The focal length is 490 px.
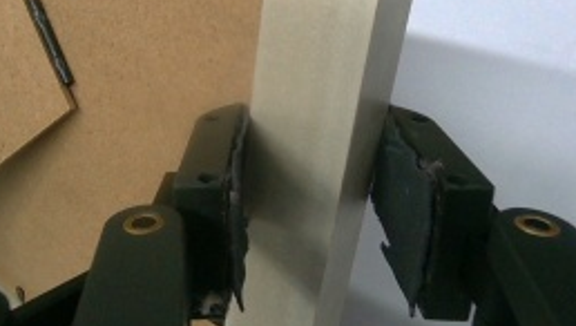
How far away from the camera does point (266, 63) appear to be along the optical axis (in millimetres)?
91

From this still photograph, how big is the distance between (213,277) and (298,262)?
0.081 feet

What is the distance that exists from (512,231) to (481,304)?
1.3 cm

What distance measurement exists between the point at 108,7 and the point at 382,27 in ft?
0.291

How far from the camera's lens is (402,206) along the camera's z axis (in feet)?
0.285

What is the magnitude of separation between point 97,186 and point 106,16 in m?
0.058

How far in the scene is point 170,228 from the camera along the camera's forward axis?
6.7 centimetres

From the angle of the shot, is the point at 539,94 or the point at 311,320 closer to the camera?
the point at 311,320

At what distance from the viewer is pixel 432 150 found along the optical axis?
84 mm

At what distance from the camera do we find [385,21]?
8.5 centimetres

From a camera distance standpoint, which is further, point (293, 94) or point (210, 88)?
point (210, 88)

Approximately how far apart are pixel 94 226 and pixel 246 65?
9.6 centimetres

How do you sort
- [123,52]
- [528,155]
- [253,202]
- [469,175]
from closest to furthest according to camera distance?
[469,175] → [253,202] → [123,52] → [528,155]

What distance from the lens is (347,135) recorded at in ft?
0.285

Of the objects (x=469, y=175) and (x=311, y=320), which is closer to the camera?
(x=469, y=175)

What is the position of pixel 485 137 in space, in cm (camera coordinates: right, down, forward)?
(8.3, -1.1, 20.8)

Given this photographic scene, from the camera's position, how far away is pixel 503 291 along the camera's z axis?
0.214 ft

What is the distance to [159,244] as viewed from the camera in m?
0.064

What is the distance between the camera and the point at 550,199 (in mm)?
190

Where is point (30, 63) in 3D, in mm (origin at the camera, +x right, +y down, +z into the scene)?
(-87, -33, 157)

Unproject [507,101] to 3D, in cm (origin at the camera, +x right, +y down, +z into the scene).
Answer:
(9.5, -2.7, 21.4)

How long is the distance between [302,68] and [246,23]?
0.075 feet

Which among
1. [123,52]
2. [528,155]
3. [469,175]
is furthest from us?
[528,155]
